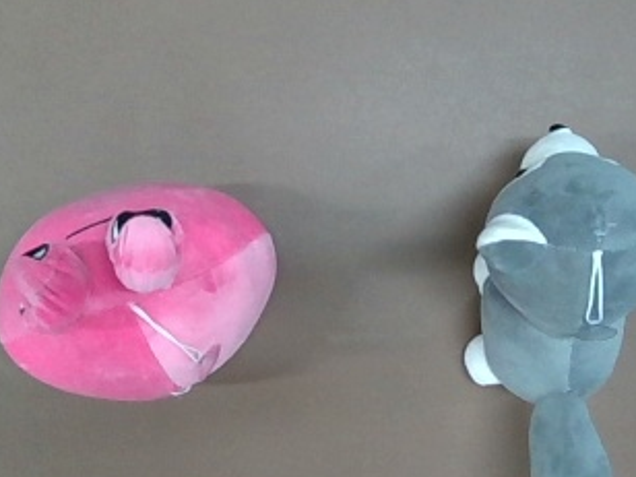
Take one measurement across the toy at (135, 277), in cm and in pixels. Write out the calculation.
Real size ≈ 13.6 cm
Edges: (135, 186), (135, 399)
Size in pixels = 399 − 186 = 213 px
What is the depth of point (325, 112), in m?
0.616
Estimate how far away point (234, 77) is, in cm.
61.3
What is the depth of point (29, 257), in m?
0.437
